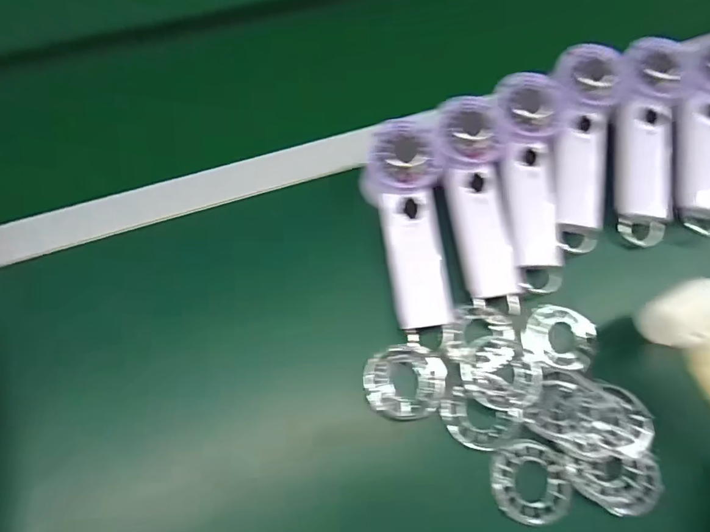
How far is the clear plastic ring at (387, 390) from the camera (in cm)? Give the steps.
Opposite edges: (362, 382), (445, 382)
Physical size ≈ 6.6 cm
Size in the image = 445 - 362 = 83 px
Focal length ≈ 470 px
Distance = focal length × physical size / size in the image = 470 × 6.6 / 83 = 37.4 cm
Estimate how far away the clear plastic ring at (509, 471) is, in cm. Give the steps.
Opposite edges: (530, 439), (530, 525)
Physical size ≈ 6.5 cm
Size in the image = 525 - 439 = 86 px
Distance = focal length × physical size / size in the image = 470 × 6.5 / 86 = 35.5 cm
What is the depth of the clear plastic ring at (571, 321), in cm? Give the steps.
Opposite edges: (520, 337), (596, 337)
Physical size ≈ 6.4 cm
Size in the image = 596 - 520 = 76 px
Distance = focal length × physical size / size in the image = 470 × 6.4 / 76 = 39.6 cm
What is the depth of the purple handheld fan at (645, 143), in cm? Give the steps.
Opposite edges: (653, 37), (638, 246)
Physical size ≈ 19.9 cm
Size in the image = √((653 - 638)² + (246 - 37)²) = 210 px
Distance = focal length × physical size / size in the image = 470 × 19.9 / 210 = 44.5 cm
